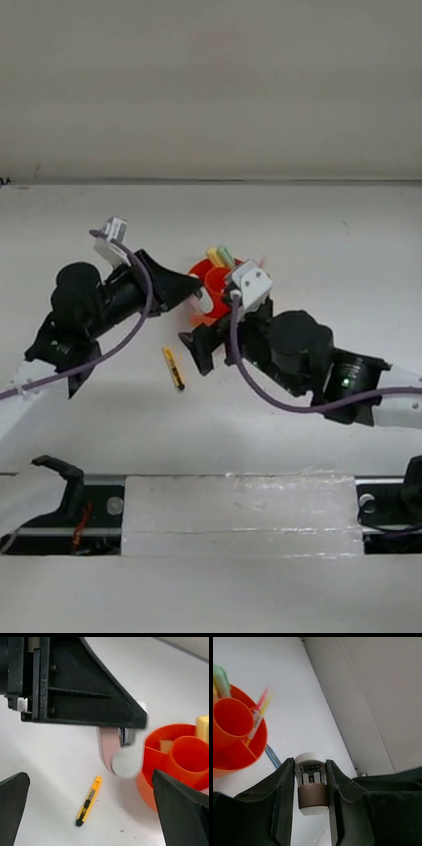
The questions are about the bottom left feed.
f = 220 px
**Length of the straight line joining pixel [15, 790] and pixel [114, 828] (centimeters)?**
roughly 28.4 centimeters

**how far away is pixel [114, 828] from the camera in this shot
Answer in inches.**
roughly 14.6 inches

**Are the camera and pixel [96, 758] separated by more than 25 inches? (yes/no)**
no

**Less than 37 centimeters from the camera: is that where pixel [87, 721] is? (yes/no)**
yes

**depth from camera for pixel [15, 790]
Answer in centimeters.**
roughly 12.3 centimeters

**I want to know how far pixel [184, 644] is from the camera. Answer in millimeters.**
roughly 650 millimeters

